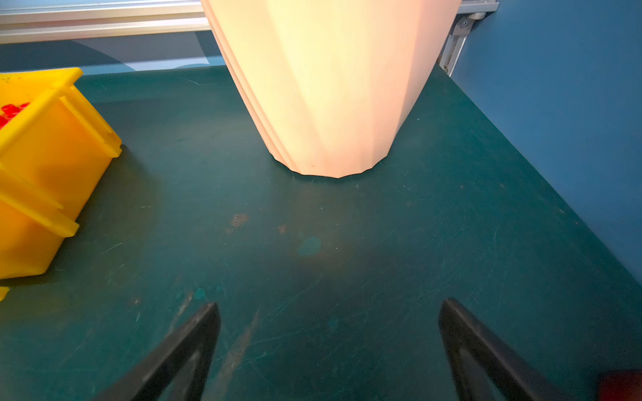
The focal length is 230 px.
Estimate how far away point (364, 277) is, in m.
0.177
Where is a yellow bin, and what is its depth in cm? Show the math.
Position in the image: (59, 142)
Opposite edges: (60, 69), (60, 244)
Apparent size = 244 - 69 = 175 px
Real size ≈ 14.9 cm
Distance = focal length * real size / apparent size = 230 * 14.9 / 175 = 19.6 cm
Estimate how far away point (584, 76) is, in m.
0.231
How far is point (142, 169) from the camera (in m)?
0.243
